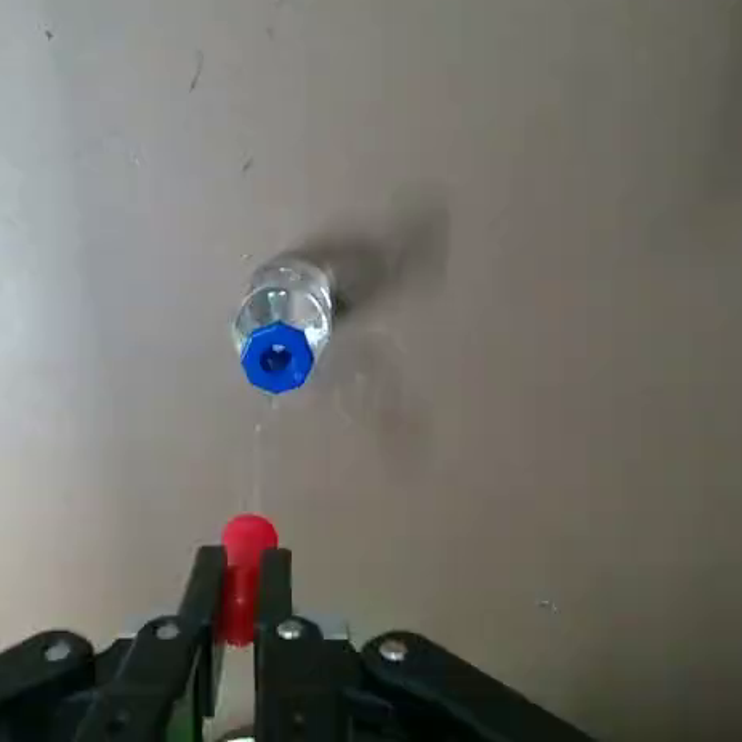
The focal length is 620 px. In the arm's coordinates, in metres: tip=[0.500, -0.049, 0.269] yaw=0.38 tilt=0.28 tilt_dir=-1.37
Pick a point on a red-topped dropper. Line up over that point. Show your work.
Red-topped dropper: pixel (249, 534)
Going straight down, the gripper lands at: (253, 530)
Offset right in the picture ≈ 0.000 m
Offset up in the picture ≈ 0.005 m
Picture right, in the arm's axes = (cos(yaw), sin(yaw)) = (cos(0.38), sin(0.38)) = (0.929, 0.371)
Picture up, in the arm's axes = (-sin(yaw), cos(yaw)) = (-0.371, 0.929)
Move = offset right * picture right + offset up * picture up = 0.000 * (0.929, 0.371) + 0.005 * (-0.371, 0.929) = (-0.002, 0.005) m
New position = tip + move = (0.500, -0.049) + (-0.002, 0.005) = (0.498, -0.044) m
Length of the move = sqrt((-0.002)^2 + 0.005^2) = 0.005 m
Already lined up (within 0.02 m)? 0.005 < 0.02, so yes
